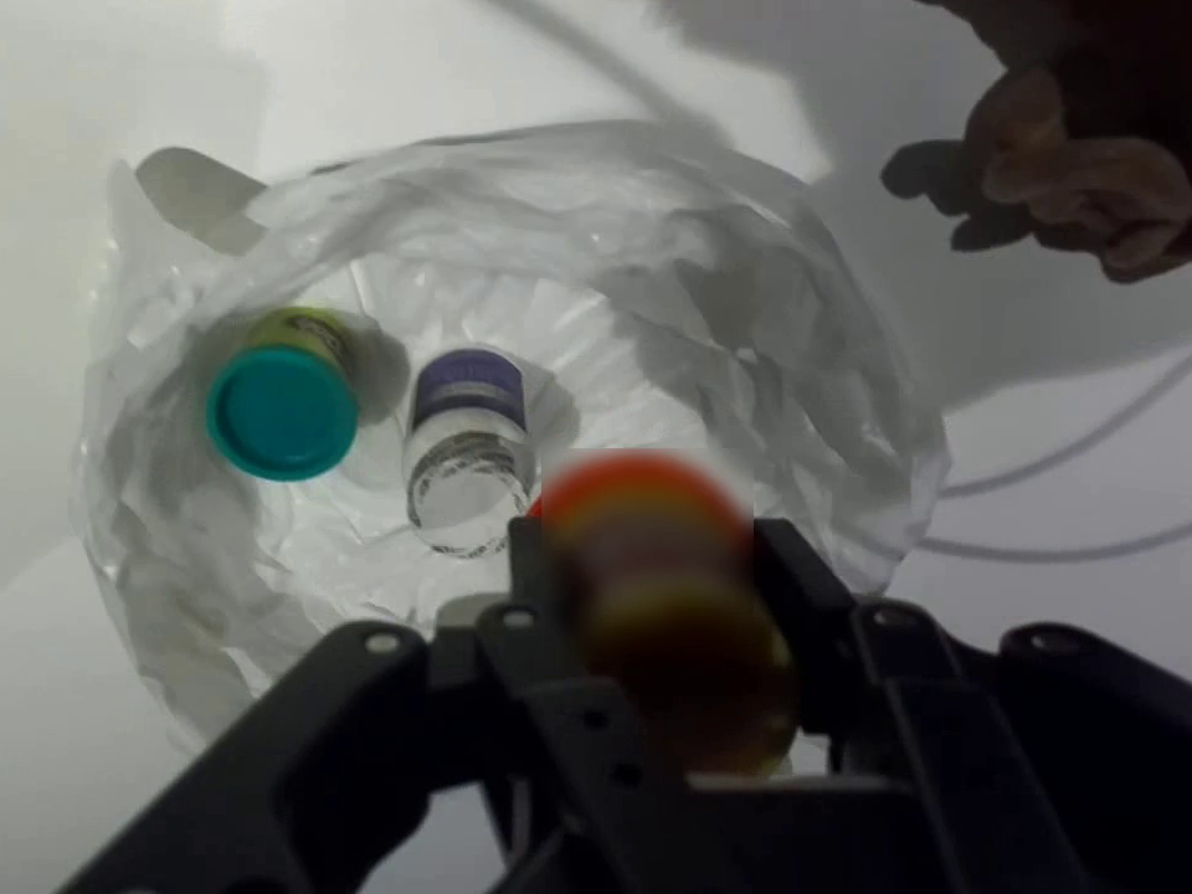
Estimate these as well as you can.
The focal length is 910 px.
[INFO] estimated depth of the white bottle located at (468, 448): 28.8 centimeters
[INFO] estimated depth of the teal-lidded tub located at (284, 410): 30.7 centimeters
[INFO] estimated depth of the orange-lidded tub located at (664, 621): 13.3 centimeters
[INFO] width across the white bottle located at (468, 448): 4.2 centimeters
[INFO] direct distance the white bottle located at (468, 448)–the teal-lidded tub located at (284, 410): 6.6 centimeters
